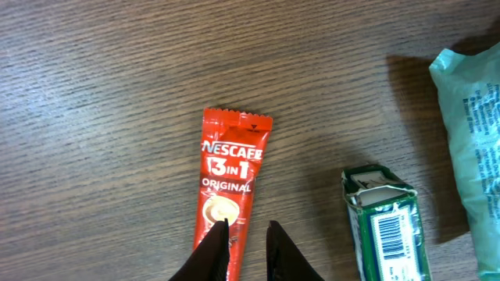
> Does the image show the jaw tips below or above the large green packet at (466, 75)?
below
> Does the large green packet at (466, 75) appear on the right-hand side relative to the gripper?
yes
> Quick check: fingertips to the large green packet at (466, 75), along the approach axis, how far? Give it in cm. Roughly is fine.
4
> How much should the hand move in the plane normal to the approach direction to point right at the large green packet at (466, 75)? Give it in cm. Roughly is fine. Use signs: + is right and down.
[10, -5]
